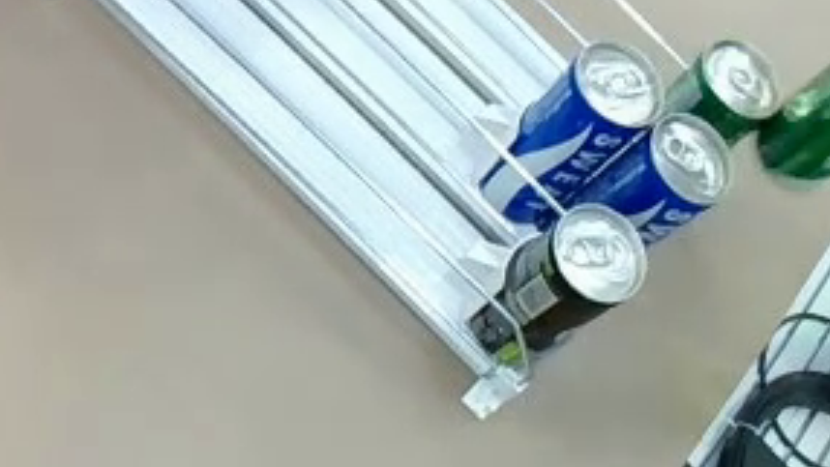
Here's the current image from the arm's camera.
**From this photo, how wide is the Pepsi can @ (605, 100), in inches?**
Approximately 2 inches

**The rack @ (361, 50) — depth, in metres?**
Approximately 0.64 metres

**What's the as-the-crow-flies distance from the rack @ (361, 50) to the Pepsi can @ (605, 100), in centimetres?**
Approximately 19 centimetres

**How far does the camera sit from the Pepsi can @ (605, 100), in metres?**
Approximately 0.51 metres

